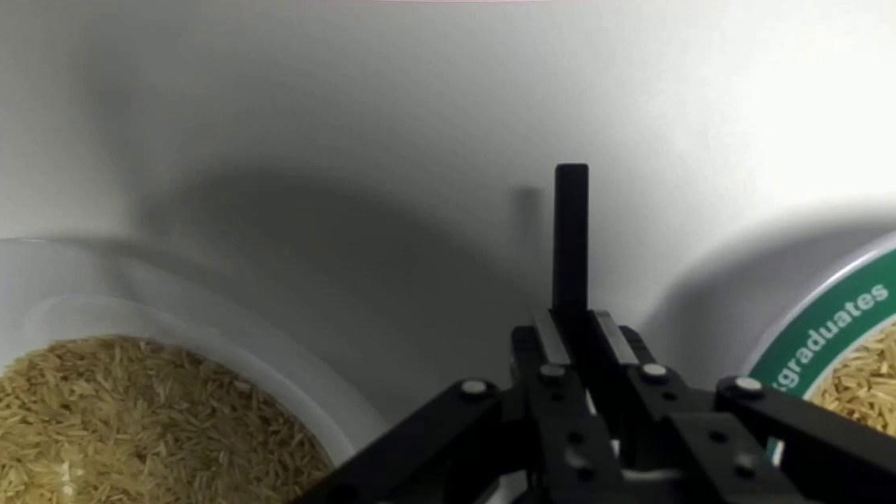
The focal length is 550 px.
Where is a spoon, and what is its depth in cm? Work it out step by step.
Position in the image: (571, 240)
Opposite edges: (569, 316), (571, 163)
Span in pixels = sqrt((571 - 569)^2 + (316 - 163)^2) = 153 px
Actual span ≈ 4.6 cm
Distance from the camera = focal length * actual span / span in pixels = 550 * 4.6 / 153 = 16.5 cm
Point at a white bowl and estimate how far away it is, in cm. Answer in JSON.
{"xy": [228, 335], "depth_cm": 19.2}
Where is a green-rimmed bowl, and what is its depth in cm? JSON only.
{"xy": [838, 323], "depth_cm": 14.6}
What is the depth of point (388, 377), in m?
0.21
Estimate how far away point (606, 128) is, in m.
0.19
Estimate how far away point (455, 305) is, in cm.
20.4
